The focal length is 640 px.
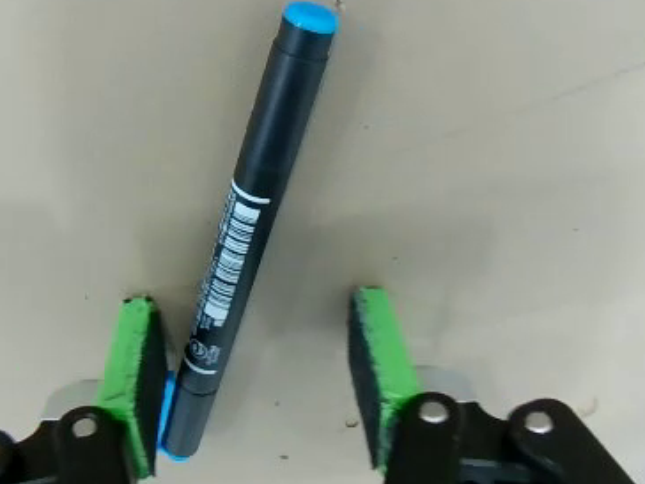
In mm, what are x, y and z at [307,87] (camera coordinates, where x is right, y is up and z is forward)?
(-2, 25, 104)

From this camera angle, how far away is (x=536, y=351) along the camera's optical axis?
0.17 m

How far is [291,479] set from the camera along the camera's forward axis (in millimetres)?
201

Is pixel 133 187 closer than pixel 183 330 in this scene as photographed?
Yes

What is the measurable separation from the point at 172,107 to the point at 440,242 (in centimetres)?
6.4

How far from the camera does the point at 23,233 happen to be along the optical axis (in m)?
0.13

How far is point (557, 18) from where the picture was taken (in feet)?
0.36

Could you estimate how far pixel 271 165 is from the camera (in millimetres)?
112

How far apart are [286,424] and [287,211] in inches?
3.00

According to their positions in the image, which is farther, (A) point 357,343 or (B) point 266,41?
(A) point 357,343

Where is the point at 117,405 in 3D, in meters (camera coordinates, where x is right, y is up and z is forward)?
(-0.035, -0.029, 0.106)

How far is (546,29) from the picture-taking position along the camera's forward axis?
0.360 feet

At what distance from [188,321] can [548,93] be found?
0.10 metres

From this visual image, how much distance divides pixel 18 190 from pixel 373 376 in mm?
80

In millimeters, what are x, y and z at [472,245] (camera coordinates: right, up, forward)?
(34, -1, 142)

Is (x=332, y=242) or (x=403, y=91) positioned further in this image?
(x=332, y=242)

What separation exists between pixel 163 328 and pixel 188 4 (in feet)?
0.26

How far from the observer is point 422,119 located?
0.12m

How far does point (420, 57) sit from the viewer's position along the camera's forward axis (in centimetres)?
11.1

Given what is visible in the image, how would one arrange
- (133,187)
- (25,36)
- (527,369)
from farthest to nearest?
(527,369) → (133,187) → (25,36)

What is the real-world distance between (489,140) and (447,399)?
51mm

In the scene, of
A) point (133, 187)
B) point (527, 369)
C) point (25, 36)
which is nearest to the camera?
point (25, 36)

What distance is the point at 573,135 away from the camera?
12.5 centimetres
